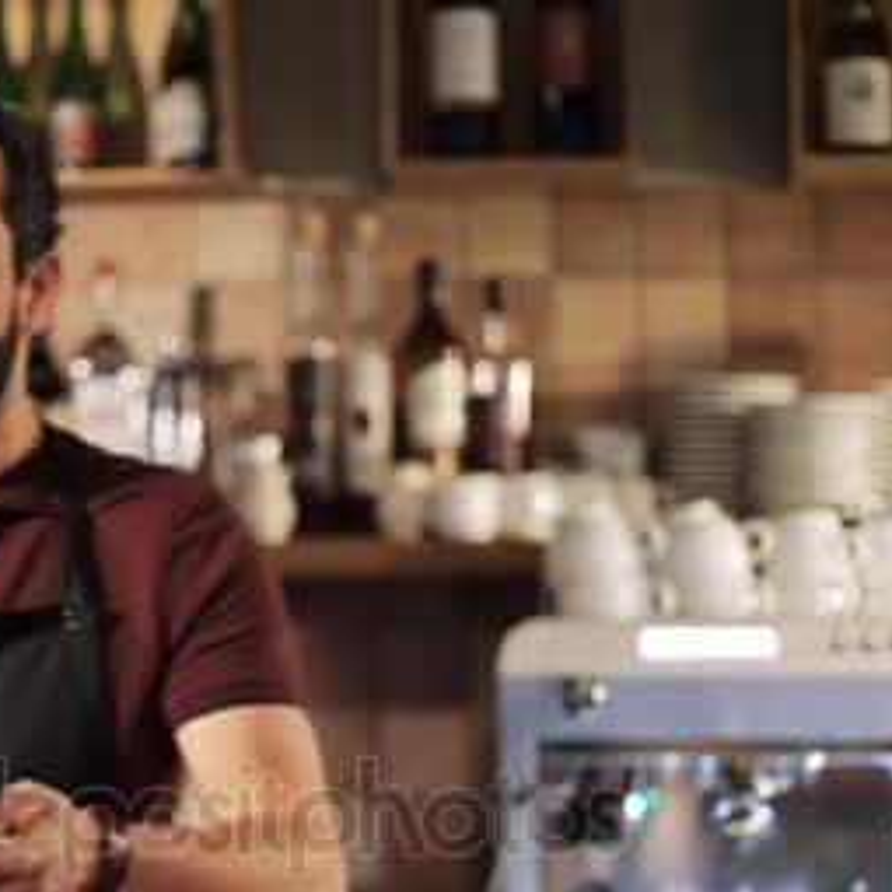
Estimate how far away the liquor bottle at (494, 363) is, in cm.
398.0
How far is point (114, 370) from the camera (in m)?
3.94
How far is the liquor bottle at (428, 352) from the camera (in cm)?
395.3
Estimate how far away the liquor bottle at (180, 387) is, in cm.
396.5
